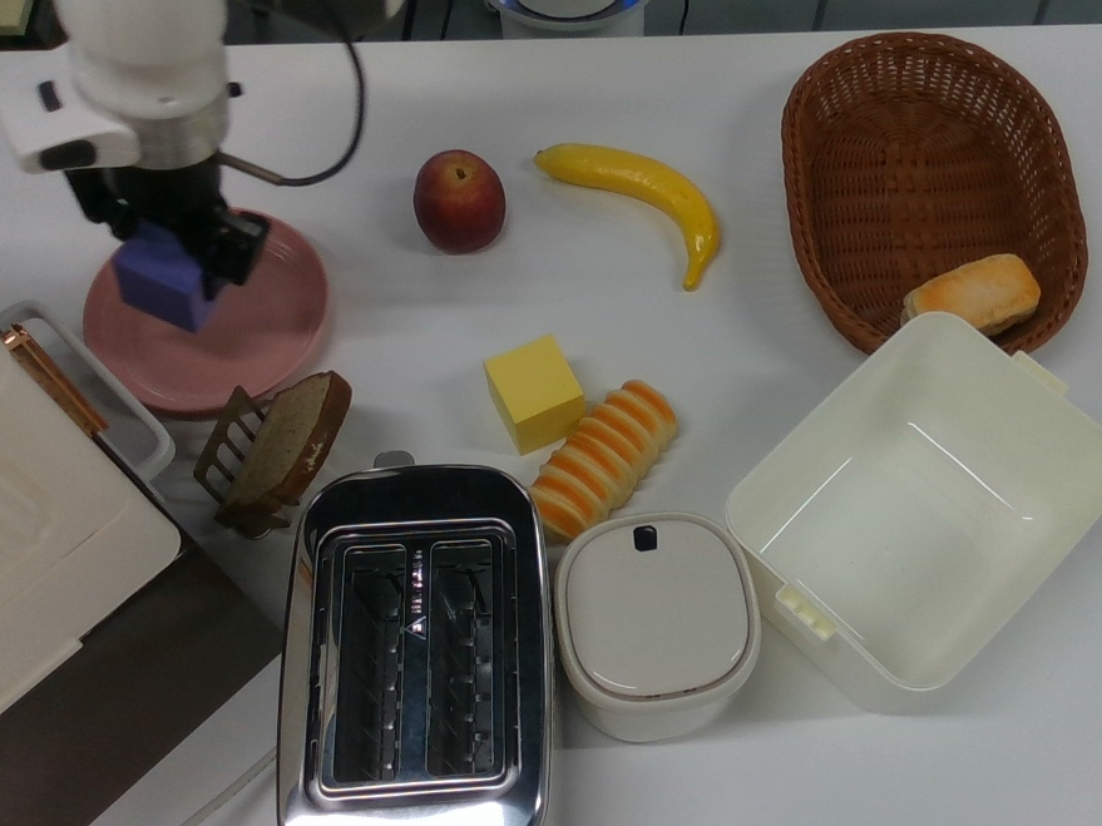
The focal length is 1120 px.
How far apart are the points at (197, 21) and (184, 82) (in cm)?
4.6
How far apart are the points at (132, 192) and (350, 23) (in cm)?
18.3
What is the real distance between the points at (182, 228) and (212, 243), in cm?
3.5
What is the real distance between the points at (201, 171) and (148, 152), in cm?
4.8
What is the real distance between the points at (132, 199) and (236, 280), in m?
0.105
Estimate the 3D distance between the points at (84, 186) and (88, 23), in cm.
21.5
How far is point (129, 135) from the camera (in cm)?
65.3
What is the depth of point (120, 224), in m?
0.787
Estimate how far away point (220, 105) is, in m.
0.674
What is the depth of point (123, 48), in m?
0.594
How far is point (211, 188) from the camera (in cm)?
74.3
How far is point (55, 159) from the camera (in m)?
0.653
